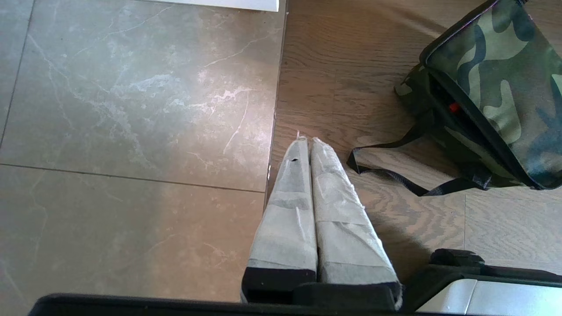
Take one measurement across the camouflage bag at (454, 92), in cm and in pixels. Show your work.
Real size: about 30.7 cm
Edge pixels: (454, 25), (454, 191)
Apparent size = 191 - 25 = 166 px
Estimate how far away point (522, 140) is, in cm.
45.5
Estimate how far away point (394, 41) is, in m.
0.66
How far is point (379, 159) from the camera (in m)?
0.62
